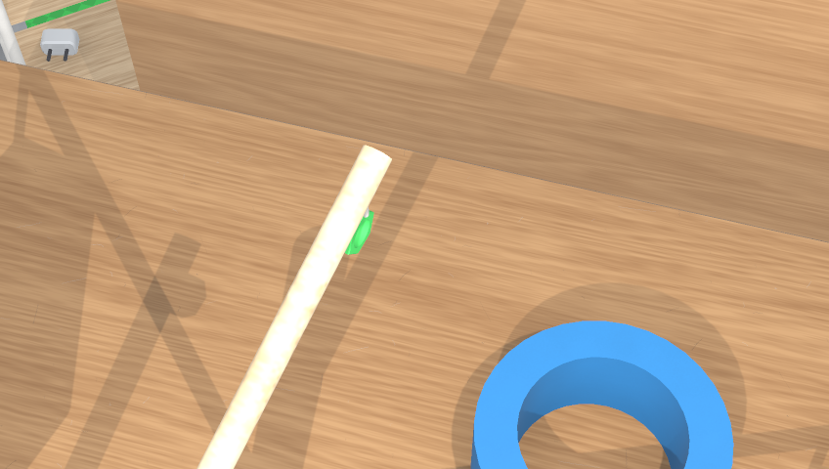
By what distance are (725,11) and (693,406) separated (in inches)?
14.10

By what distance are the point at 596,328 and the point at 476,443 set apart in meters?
0.081

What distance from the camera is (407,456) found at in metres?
0.646

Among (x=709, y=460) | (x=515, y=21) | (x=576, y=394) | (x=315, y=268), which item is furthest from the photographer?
(x=515, y=21)

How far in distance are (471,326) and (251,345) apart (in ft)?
0.364

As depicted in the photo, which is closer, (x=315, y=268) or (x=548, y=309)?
(x=315, y=268)

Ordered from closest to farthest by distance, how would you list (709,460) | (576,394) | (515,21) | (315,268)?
(315,268) → (709,460) → (576,394) → (515,21)

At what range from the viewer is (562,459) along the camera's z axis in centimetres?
64.5

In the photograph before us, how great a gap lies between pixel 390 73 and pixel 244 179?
1.021 feet

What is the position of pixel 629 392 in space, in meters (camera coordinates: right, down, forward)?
(0.101, 0.075, 0.641)

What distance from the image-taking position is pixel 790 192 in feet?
3.316

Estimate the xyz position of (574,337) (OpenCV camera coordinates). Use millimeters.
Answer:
(74, 48, 627)

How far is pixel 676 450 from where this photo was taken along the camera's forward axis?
0.628 metres

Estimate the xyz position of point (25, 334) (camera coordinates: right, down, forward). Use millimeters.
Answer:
(-196, 50, 684)

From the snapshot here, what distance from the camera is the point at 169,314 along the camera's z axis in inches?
27.15

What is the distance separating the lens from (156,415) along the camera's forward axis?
65.8 centimetres

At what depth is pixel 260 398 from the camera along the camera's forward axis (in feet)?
1.160

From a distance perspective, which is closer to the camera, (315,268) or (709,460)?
(315,268)

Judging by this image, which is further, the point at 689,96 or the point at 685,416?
the point at 689,96

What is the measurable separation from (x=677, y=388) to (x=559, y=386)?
0.057 meters

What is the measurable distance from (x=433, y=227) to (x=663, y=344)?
15.1cm

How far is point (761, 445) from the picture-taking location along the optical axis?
649 millimetres

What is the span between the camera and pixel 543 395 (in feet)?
2.084
